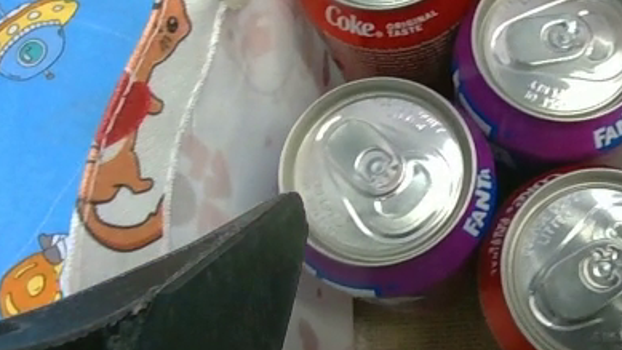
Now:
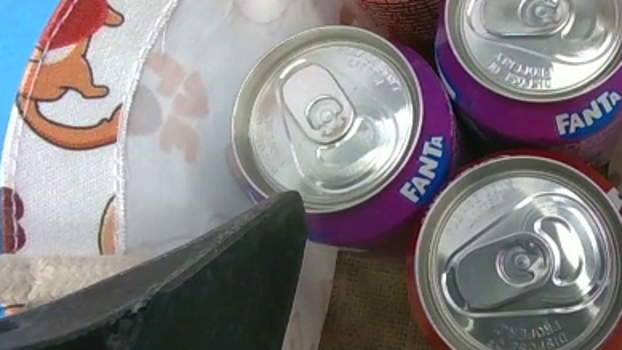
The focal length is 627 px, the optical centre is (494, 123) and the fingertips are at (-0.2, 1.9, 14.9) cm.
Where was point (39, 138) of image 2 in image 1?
[97, 244]
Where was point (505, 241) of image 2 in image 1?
[585, 251]
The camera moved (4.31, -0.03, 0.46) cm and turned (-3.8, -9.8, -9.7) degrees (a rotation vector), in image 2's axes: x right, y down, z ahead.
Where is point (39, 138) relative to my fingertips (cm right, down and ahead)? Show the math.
Same point in image 1: (97, 244)
Lens distortion: small
With the camera's turn undone = (97, 244) rotated by (3.8, 9.8, 9.7) degrees = (226, 139)
Shift in x = 226 - 39 = 187 px
Pixels from centre = 226 - 494 = -268 px
Depth = (focal length * move right - pixels from centre * move ahead) / shift = (627 * 4.31 - (-268) * 0.46) / 187 = (2702.37 - (-123.28)) / 187 = 2825.65 / 187 = 15.1 cm
Right of the camera = (x - centre x) * depth / focal length = (39 - 494) * 15.1 / 627 = -11.0 cm
Down from the camera = (y - centre y) * depth / focal length = (138 - 123) * 15.1 / 627 = 0.4 cm
Offset = (right, down, depth) - fingertips = (-11.0, 0.4, 15.1) - (-0.2, 1.9, 14.9) = (-10.8, -1.5, 0.2) cm
Between the fingers? no
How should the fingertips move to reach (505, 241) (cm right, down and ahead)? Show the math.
Same point in image 1: (585, 251)
Lens distortion: small
With the camera's turn undone = (585, 251) rotated by (3.8, 9.8, 9.7) degrees = (676, 235)
Shift in x = 676 - 505 = 171 px
Pixels from centre = 676 - 494 = 182 px
Depth = (focal length * move right - pixels from centre * move ahead) / shift = (627 * 4.31 - 182 * 0.46) / 171 = (2702.37 - 83.72) / 171 = 2618.65 / 171 = 15.3 cm
Right of the camera = (x - centre x) * depth / focal length = (505 - 494) * 15.3 / 627 = 0.3 cm
Down from the camera = (y - centre y) * depth / focal length = (241 - 123) * 15.3 / 627 = 2.9 cm
Offset = (right, down, depth) - fingertips = (0.3, 2.9, 15.3) - (-0.2, 1.9, 14.9) = (0.5, 1.0, 0.4) cm
Between the fingers? yes
